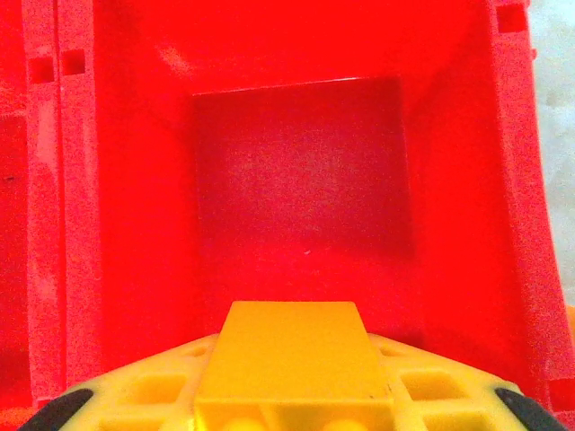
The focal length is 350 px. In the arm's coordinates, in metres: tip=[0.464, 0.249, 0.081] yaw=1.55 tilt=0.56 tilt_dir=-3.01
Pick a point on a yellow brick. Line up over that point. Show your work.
Yellow brick: pixel (292, 345)
Where the gripper would land: (290, 352)
Offset right in the image ≈ 0.002 m
Offset up in the image ≈ 0.007 m
Image right, in the arm's axes = (cos(yaw), sin(yaw)) = (cos(1.55), sin(1.55)) = (0.021, 1.000)
Image up, in the arm's axes = (-sin(yaw), cos(yaw)) = (-1.000, 0.021)
Move = offset right × image right + offset up × image up = 0.002 × (0.021, 1.000) + 0.007 × (-1.000, 0.021) = (-0.007, 0.002) m
New position = tip + move = (0.464, 0.249) + (-0.007, 0.002) = (0.457, 0.251) m
Length of the move = √((-0.007)² + 0.002²) = 0.007 m
Lined up already (within 0.02 m)? 0.007 < 0.02, so yes
